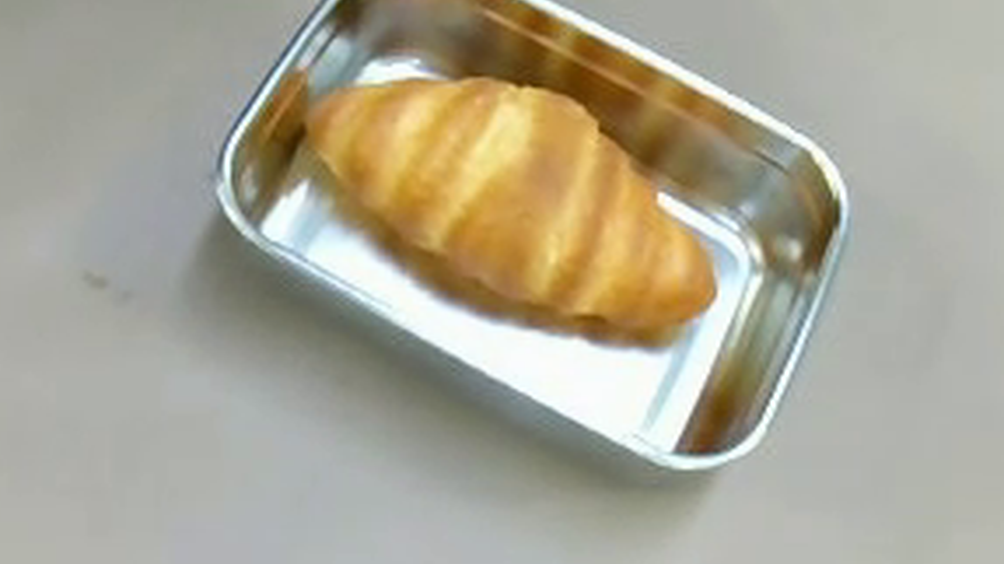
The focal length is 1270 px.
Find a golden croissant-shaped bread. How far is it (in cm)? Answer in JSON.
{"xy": [488, 176], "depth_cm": 40.3}
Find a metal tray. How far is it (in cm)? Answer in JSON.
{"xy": [690, 404], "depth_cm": 42.0}
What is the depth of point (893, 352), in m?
0.436
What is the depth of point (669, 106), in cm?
41.2
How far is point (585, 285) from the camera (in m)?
0.406
